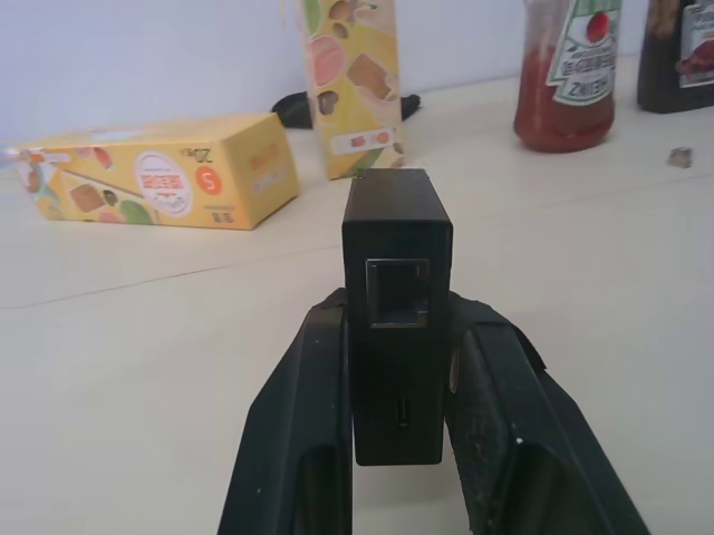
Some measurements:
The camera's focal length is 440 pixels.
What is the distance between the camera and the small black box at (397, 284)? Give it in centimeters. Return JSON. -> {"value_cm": 7.9}
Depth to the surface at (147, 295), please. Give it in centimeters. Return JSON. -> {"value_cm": 23.1}
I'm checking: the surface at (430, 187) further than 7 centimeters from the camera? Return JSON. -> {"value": true}
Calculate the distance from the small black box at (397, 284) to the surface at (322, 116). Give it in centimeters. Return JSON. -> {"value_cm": 25.9}
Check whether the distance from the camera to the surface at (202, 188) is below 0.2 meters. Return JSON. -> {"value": false}
